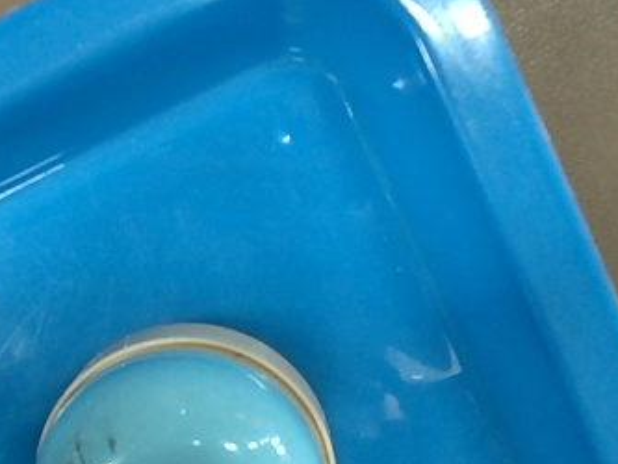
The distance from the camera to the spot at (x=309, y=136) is 0.15 meters.
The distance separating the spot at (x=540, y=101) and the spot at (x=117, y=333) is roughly 0.10 meters.
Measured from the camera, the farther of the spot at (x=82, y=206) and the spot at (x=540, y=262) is the spot at (x=82, y=206).
